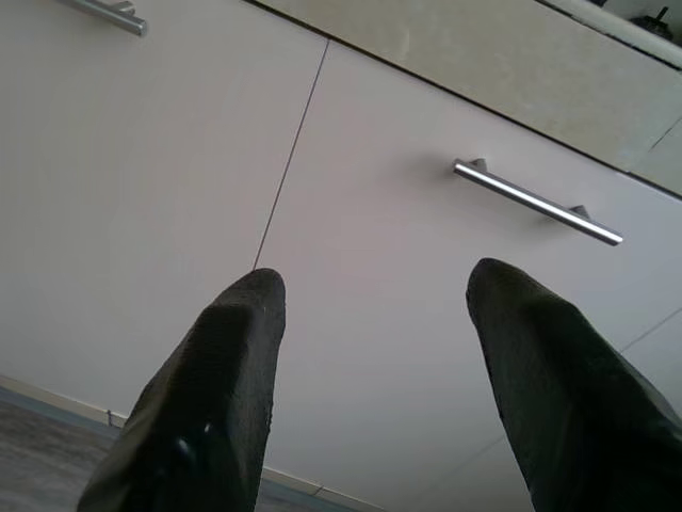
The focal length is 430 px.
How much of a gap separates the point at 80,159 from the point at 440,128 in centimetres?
33.4

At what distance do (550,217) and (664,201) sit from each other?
8.6cm

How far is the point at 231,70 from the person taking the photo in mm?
335

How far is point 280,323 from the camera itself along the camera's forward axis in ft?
0.326

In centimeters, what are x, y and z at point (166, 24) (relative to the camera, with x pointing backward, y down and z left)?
(-31.8, -16.8, 12.8)

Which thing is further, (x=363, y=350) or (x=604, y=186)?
(x=363, y=350)

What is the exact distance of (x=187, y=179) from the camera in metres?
0.405

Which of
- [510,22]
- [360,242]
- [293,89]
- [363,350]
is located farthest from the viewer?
[363,350]

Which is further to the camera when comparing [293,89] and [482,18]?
[293,89]

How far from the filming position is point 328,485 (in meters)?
0.793

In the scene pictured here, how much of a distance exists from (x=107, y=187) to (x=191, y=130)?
12.2cm

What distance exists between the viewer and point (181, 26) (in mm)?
318

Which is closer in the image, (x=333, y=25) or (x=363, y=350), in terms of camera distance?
(x=333, y=25)

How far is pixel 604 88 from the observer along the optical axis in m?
0.292

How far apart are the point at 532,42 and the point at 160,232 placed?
0.376 metres

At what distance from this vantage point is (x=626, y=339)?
0.421m

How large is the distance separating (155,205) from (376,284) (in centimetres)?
23.6

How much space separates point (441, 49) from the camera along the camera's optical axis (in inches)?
11.68

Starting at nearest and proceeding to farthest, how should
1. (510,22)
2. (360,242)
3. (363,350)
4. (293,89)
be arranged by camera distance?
(510,22) → (293,89) → (360,242) → (363,350)

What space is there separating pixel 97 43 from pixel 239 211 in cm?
17.5

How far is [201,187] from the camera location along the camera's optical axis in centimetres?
40.8

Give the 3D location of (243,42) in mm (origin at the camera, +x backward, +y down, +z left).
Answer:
(-321, -155, 72)

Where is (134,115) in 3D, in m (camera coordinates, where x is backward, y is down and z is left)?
(-0.371, -0.116, 0.177)
